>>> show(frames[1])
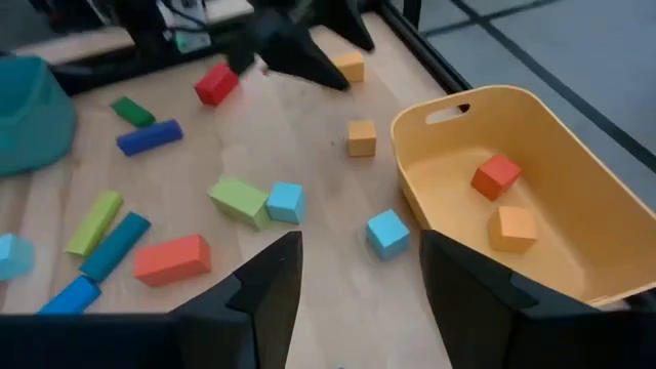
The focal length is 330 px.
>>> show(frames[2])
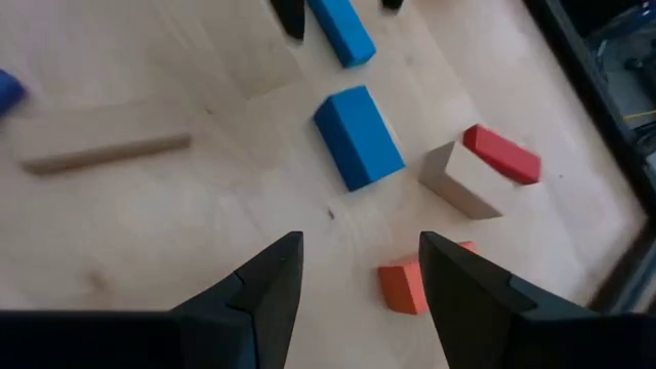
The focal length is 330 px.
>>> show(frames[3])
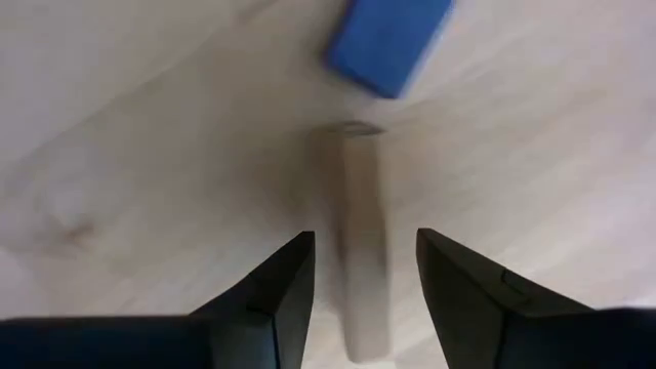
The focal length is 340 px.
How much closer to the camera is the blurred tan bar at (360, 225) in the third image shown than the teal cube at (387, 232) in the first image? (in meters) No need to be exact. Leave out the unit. 0.17
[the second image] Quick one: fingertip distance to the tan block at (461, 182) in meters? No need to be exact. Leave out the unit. 0.15
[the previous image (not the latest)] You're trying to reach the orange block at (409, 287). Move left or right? right
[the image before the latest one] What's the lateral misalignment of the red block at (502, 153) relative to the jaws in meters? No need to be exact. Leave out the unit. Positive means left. -0.13
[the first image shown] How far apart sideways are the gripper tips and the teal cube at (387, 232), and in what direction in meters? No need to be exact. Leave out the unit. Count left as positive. -0.04
